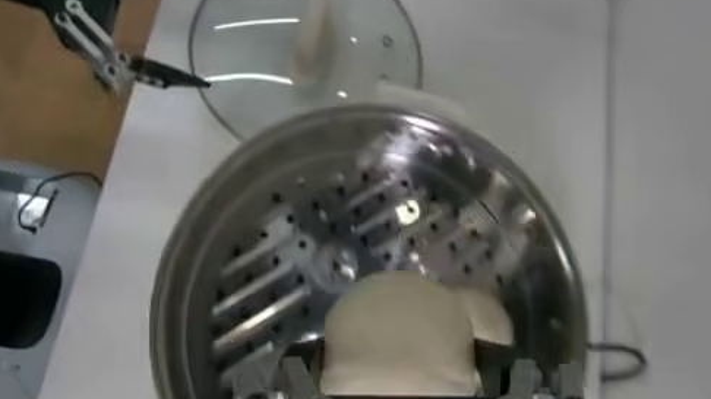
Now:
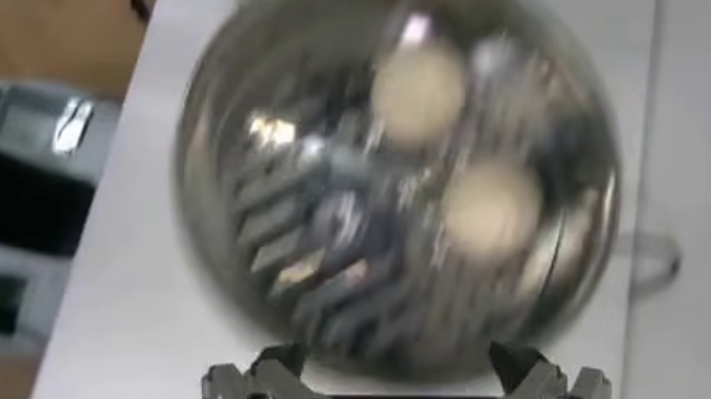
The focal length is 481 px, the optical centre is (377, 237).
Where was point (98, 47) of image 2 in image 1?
[62, 113]
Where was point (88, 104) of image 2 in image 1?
[52, 184]
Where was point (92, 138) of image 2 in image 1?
[57, 213]
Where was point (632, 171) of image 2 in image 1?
[596, 269]
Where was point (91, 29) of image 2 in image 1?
[54, 95]
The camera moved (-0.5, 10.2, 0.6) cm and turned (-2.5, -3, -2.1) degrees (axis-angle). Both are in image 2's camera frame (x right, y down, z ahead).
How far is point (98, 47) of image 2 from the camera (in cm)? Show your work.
Match in image 1: (62, 113)
Lens distortion: small
With the camera's turn undone = (62, 113) rotated by (2.5, 3, 2.1) degrees = (98, 84)
Parallax in y = 84 − 47 = 37 px
Pixels from centre = 84 − 237 = -153 px
Depth = (focal length × move down − pixels from centre × move ahead) ÷ parallax = (481 × 10.2 − (-153) × 0.6) ÷ 37 = (4906.2 − (-91.8)) ÷ 37 = 4998 ÷ 37 = 135.1 cm
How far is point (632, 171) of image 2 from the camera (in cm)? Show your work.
Match in image 1: (596, 269)
Lens distortion: small
With the camera's turn undone = (596, 269) rotated by (2.5, 3, 2.1) degrees = (626, 257)
Parallax in y = 257 − 171 = 86 px
Pixels from centre = 257 − 237 = 20 px
Depth = (focal length × move down − pixels from centre × move ahead) ÷ parallax = (481 × 10.2 − 20 × 0.6) ÷ 86 = (4906.2 − 12) ÷ 86 = 4894.2 ÷ 86 = 56.9 cm
